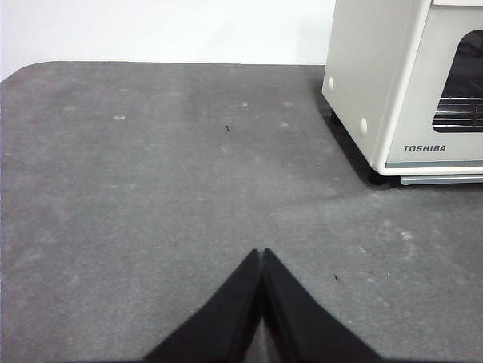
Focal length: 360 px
sideways and vertical correction to aim the gripper at the oven @ (415, 74)? Report lengths in inches. Leave out the unit. Use signs: + is left and up.
Answer:
(-4.8, +1.6)
How much approach distance remains between the fingertips and the oven @ (415, 74)? Report lengths in inches. Leave out the unit.
Answer:
7.7
